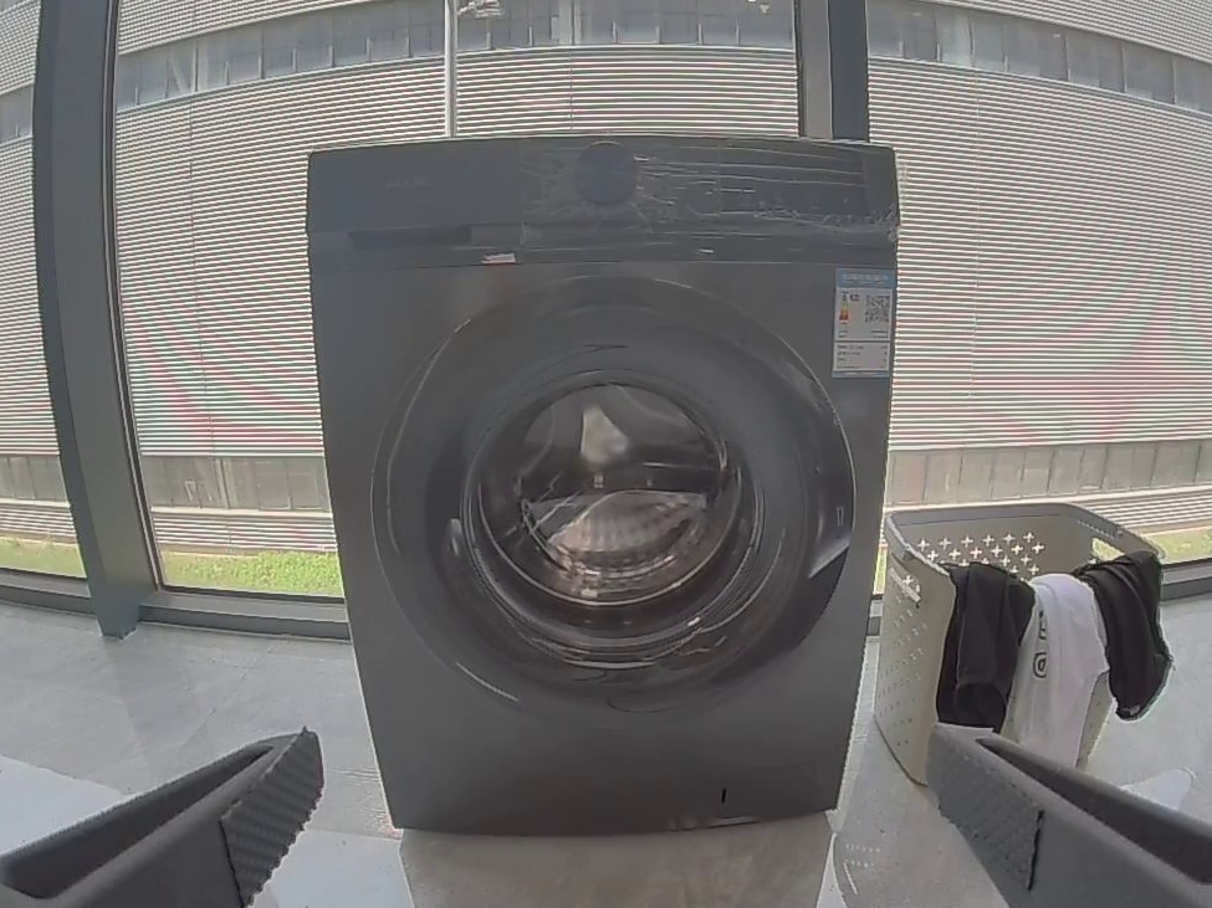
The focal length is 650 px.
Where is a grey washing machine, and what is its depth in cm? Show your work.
Location: (608, 368)
Edge pixels: (329, 487), (882, 480)
Apparent size = √((882 − 329)² + (487 − 480)²) = 553 px
Actual size ≈ 58.7 cm
Depth = focal length × actual size / apparent size = 650 × 58.7 / 553 = 69.0 cm
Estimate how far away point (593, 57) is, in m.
1.085
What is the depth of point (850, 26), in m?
0.926
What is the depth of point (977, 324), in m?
1.150
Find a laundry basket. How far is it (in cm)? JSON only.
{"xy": [1039, 539], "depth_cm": 95.6}
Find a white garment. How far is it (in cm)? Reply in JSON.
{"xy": [1064, 658], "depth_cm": 67.6}
